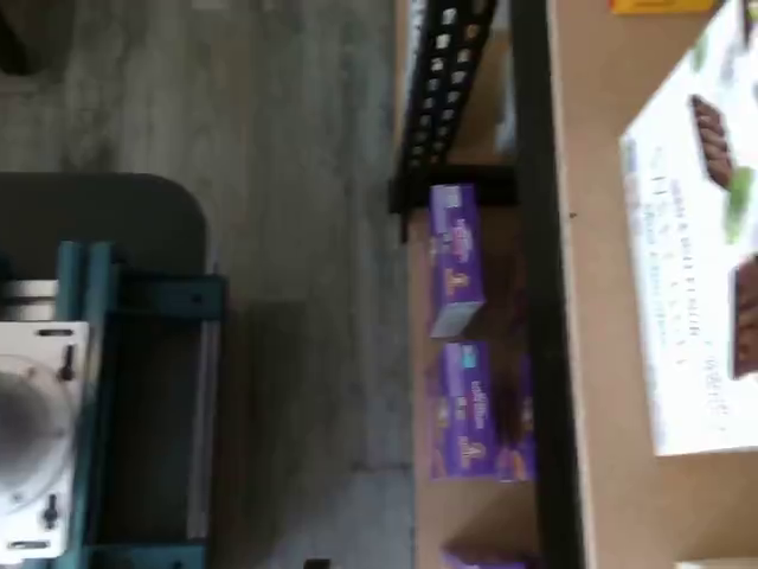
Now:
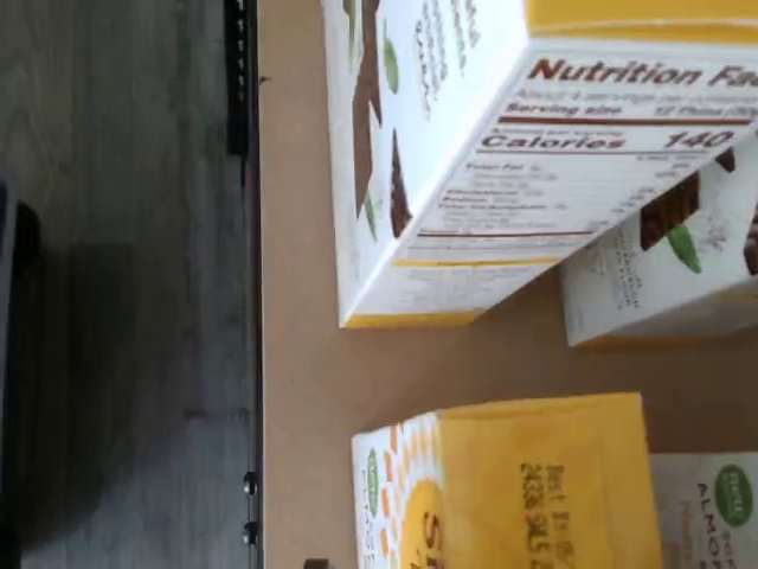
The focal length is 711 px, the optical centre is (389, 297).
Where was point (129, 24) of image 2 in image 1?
[299, 95]
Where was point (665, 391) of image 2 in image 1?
out of view
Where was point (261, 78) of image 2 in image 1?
[569, 214]
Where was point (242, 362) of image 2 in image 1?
[402, 416]
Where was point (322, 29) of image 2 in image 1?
[621, 166]
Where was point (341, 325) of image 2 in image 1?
[657, 454]
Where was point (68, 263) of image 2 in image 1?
[245, 319]
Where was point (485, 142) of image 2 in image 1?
out of view
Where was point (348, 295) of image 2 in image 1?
[688, 434]
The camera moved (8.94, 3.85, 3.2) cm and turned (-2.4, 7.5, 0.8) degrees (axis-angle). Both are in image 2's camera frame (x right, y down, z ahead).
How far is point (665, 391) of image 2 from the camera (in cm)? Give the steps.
Same point in image 1: out of view, so can't triangulate
Depth ≈ 28.8 cm
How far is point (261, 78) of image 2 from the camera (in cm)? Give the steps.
Same point in image 1: (569, 214)
Lens distortion: small
With the camera's turn undone = (569, 214) rotated by (2.4, -7.5, -0.8) degrees = (472, 184)
Shift in x = 472 − 261 = 211 px
Pixels from centre = 472 − 389 = 83 px
Depth = (focal length × move right − pixels from centre × move ahead) / shift = (711 × 8.94 − 83 × 3.2) / 211 = (6356.34 − 265.6) / 211 = 6090.74 / 211 = 28.9 cm
